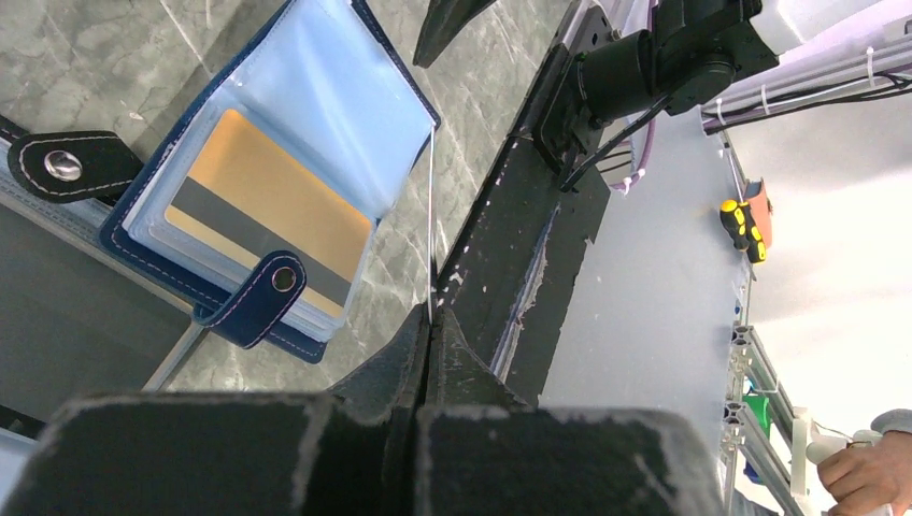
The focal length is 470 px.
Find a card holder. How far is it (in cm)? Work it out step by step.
Location: (317, 83)
Edge pixels: (198, 98), (374, 231)
Span in pixels = sqrt((374 - 198)^2 + (231 - 98)^2) = 221 px
Real span ≈ 9.6 cm
Depth = focal length * real span / span in pixels = 470 * 9.6 / 221 = 20.4 cm
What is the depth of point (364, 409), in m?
0.071
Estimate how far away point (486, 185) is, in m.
0.329
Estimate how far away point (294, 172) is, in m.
0.207
